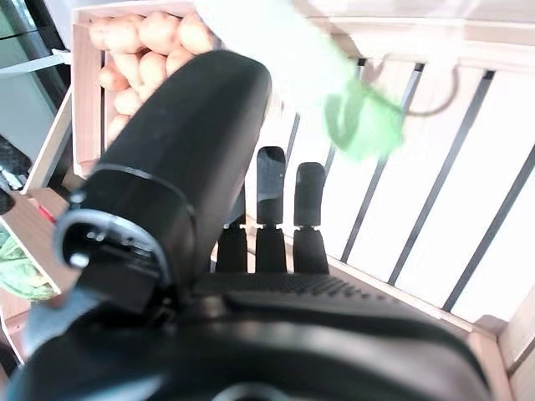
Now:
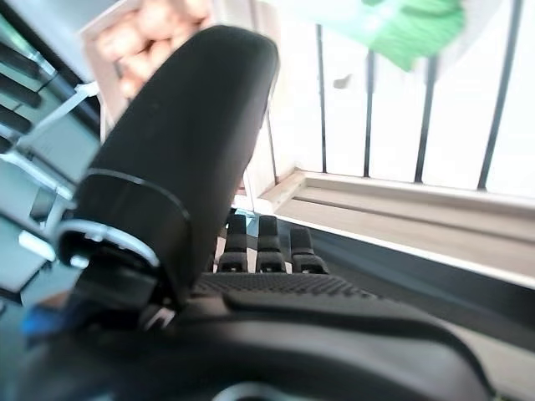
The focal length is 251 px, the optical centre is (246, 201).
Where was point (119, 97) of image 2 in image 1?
[94, 83]
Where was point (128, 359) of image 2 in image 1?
on the gripper
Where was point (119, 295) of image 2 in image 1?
on the gripper
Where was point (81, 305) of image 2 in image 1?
on the gripper
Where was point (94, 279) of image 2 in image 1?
on the gripper
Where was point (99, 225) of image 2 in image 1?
on the gripper
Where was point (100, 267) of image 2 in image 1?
on the gripper
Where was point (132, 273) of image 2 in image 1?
on the gripper
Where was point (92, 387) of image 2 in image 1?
on the gripper
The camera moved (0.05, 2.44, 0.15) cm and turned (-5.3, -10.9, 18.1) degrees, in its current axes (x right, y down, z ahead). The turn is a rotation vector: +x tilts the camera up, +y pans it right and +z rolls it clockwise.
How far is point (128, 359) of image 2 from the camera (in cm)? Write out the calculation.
Same point in image 1: it moves with the camera, so can't triangulate
Depth ~ 4.4 cm
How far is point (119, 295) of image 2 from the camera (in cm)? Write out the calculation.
Same point in image 1: it moves with the camera, so can't triangulate
Depth ~ 5.0 cm
